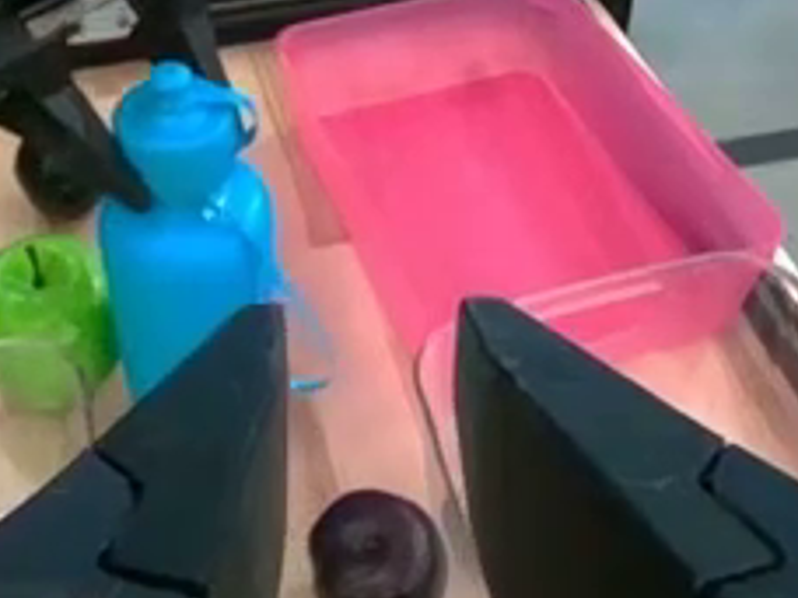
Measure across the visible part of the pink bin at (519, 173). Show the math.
Real size ~ 19.6 cm
Edges: (343, 216), (705, 136)
Size in the image = sqrt((705 - 343)**2 + (216 - 136)**2) = 371 px
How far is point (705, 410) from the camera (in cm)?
54.4
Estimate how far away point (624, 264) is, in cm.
61.7
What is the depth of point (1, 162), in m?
0.708
